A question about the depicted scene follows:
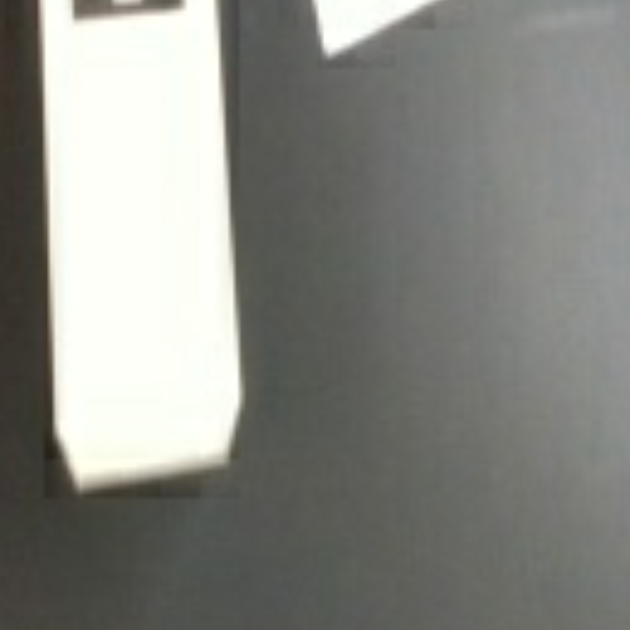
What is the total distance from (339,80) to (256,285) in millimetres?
33

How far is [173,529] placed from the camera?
0.492 ft

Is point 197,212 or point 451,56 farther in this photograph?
point 451,56

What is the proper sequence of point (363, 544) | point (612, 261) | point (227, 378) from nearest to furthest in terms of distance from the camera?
point (227, 378)
point (363, 544)
point (612, 261)

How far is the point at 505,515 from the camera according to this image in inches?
6.39

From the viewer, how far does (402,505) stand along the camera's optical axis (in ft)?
0.521

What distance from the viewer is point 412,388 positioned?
0.163 meters

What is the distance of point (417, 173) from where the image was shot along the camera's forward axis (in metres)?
0.172

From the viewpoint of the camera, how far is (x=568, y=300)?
173 mm

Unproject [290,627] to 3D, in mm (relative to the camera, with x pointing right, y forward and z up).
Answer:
(-5, 151, -35)

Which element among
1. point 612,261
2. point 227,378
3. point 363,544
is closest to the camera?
point 227,378

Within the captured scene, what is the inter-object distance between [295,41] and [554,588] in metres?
0.085

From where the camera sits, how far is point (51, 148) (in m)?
0.129

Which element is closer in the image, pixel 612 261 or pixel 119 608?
pixel 119 608

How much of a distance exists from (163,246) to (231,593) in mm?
44

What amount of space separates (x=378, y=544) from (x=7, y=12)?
0.100 metres

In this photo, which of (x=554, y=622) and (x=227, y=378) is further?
(x=554, y=622)

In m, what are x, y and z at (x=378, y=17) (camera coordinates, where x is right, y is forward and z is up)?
(0.014, 0.176, 0.037)

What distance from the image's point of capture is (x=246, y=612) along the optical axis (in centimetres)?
15.0

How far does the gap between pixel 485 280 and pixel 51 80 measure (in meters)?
0.093

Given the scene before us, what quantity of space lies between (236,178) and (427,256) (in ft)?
0.138

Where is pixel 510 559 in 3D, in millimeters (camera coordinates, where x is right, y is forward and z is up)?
(40, 161, -28)

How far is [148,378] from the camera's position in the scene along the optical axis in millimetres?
124
